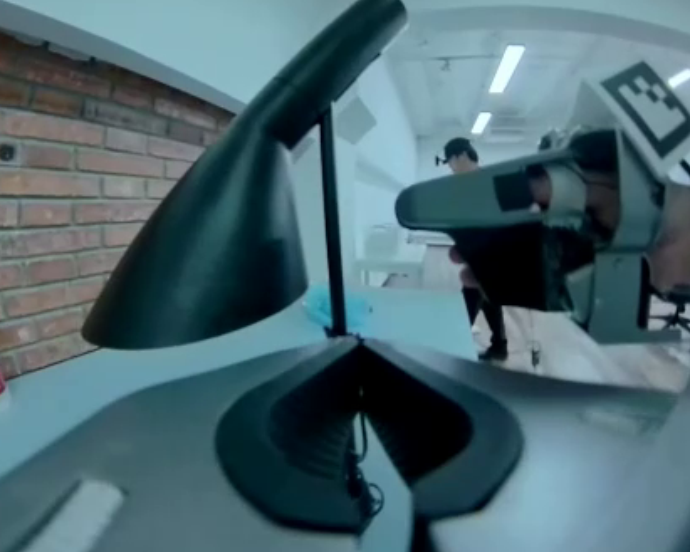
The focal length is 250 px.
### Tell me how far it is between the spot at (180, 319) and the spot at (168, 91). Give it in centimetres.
Approx. 78.2 centimetres

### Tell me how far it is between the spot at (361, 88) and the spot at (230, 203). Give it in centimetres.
Approx. 121.1 centimetres

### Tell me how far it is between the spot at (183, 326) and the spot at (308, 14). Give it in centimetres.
Approx. 139.9 centimetres

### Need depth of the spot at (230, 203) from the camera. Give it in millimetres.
Approx. 120 millimetres

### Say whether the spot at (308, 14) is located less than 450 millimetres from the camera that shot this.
No

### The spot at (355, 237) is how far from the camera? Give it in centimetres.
Approx. 154.1 centimetres

